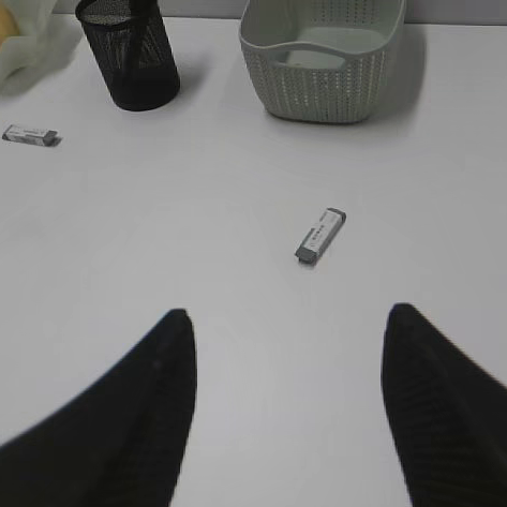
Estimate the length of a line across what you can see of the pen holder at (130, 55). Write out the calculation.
Actual size ≈ 7.5 cm
Edge pixels: (96, 60), (168, 40)
Size in the image = √((168 - 96)² + (60 - 40)²) = 75 px
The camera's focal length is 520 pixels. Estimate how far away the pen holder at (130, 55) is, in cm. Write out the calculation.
Distance = focal length · actual size / size in the image = 520 · 7.5 / 75 = 52.0 cm
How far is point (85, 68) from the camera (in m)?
0.63
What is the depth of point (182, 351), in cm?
10.6
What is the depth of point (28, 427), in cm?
36.1
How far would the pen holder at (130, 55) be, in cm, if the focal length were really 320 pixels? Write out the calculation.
Distance = focal length · actual size / size in the image = 320 · 7.5 / 75 = 32.0 cm
